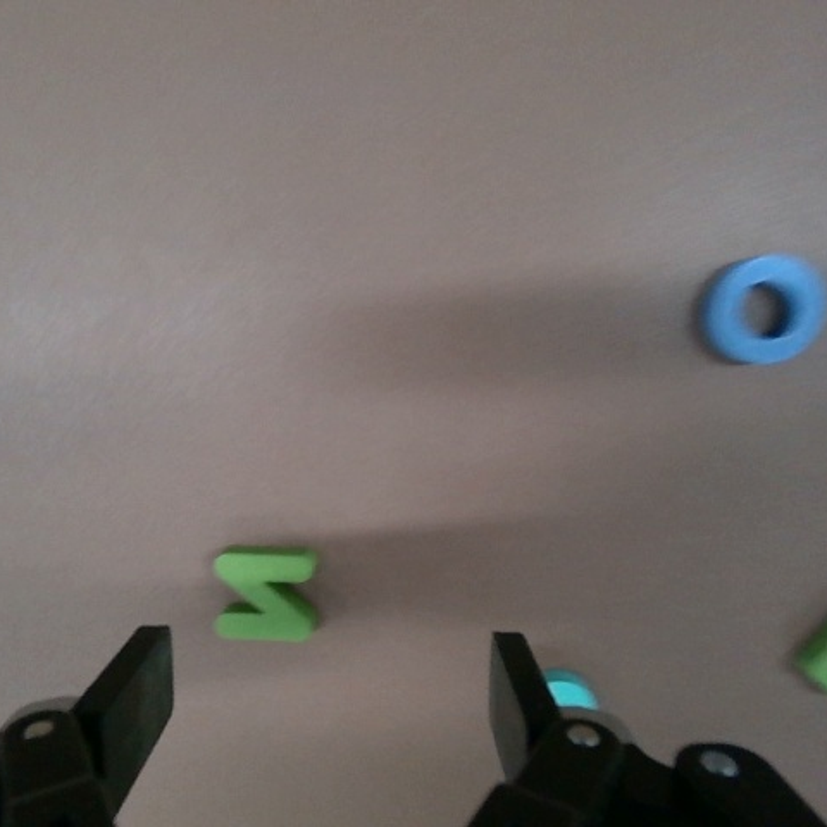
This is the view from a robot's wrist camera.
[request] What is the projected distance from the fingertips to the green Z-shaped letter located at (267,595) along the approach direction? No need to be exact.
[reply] Roughly 0.05 m
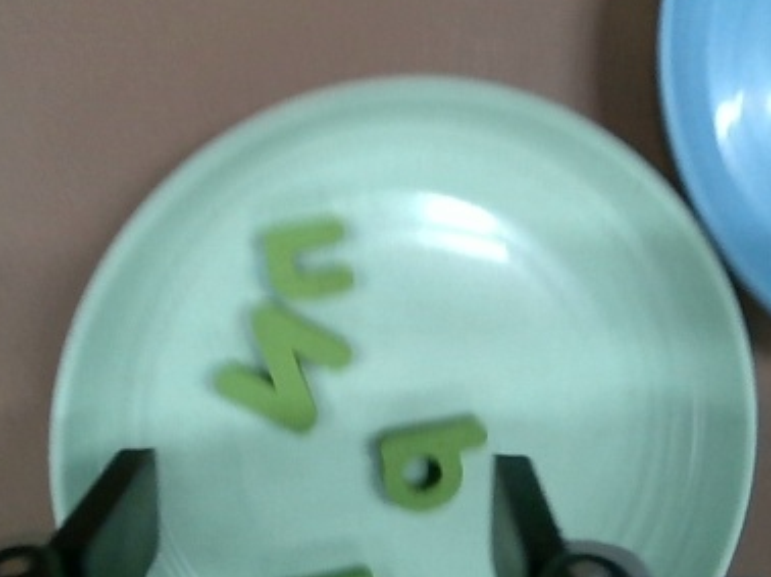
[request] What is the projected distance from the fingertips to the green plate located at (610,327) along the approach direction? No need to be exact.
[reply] Roughly 0.07 m
